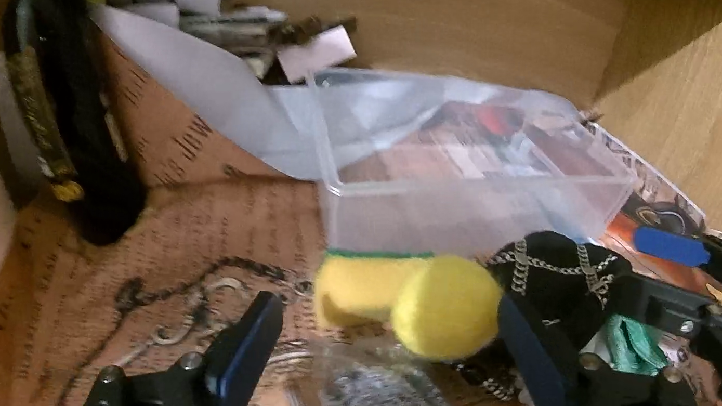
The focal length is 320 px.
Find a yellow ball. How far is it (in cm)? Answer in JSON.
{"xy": [443, 317], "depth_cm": 11.6}
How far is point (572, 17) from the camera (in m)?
0.349
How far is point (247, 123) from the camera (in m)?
0.237
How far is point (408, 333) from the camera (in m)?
0.120
